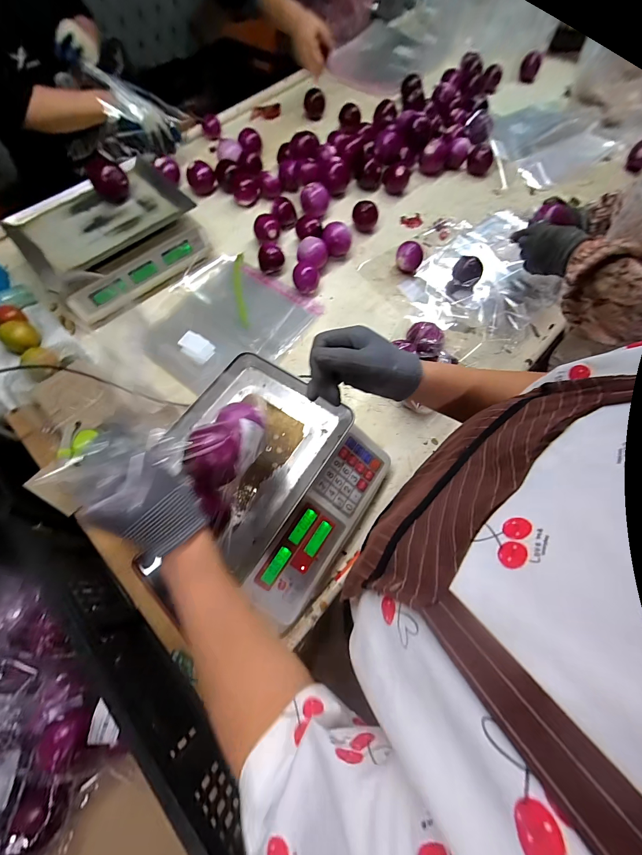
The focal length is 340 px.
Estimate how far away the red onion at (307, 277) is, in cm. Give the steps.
Endpoints: (305, 263), (305, 296)
Actual size ≈ 7.5 cm
Size in pixels = 296 - 263 = 33 px
Distance = focal length · actual size / size in pixels = 340 · 7.5 / 33 = 77.3 cm
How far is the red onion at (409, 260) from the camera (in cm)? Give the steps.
Endpoints: (409, 240), (409, 275)
Actual size ≈ 8.3 cm
Size in pixels = 275 - 240 = 35 px
Distance = focal length · actual size / size in pixels = 340 · 8.3 / 35 = 80.6 cm
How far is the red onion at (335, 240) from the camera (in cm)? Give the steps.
Endpoints: (336, 221), (336, 259)
Actual size ≈ 9.0 cm
Size in pixels = 259 - 221 = 38 px
Distance = focal length · actual size / size in pixels = 340 · 9.0 / 38 = 80.5 cm
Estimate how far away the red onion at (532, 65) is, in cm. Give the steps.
Endpoints: (535, 50), (524, 83)
Actual size ≈ 10.1 cm
Size in pixels = √((535 - 524)² + (83 - 50)²) = 35 px
Distance = focal length · actual size / size in pixels = 340 · 10.1 / 35 = 98.1 cm
